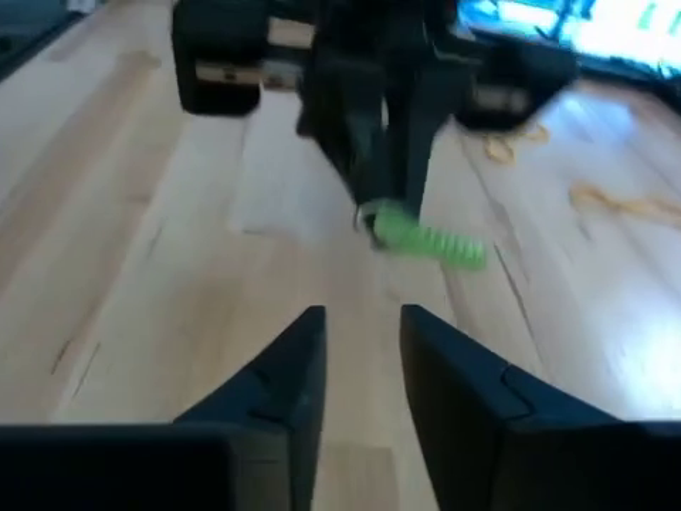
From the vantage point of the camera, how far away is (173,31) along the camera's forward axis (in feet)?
0.581

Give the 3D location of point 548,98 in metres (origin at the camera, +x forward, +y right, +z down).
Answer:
(0.233, 0.104, -0.078)

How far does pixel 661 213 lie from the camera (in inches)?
15.61

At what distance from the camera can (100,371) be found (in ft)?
0.619

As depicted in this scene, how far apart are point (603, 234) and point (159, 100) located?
0.359 meters

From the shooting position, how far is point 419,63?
0.206 m

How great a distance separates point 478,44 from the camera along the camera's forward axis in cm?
21.9

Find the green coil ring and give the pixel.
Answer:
[429, 243]

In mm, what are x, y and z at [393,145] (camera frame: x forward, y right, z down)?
(212, 24, -50)

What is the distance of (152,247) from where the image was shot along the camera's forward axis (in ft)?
0.807

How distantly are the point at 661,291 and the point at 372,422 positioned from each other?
23.8 cm

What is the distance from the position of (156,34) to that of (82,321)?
0.368 metres

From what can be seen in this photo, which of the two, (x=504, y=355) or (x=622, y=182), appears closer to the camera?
(x=504, y=355)

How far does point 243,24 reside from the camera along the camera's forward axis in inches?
7.17

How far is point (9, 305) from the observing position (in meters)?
0.202

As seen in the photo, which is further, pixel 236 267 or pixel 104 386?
pixel 236 267

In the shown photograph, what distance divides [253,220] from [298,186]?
5.0 centimetres

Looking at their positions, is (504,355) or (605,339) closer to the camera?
(504,355)
